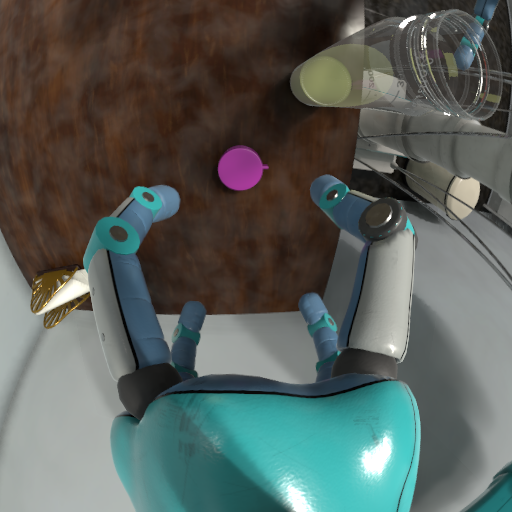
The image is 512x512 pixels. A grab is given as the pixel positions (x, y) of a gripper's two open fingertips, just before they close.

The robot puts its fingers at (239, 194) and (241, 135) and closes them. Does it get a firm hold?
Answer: Yes

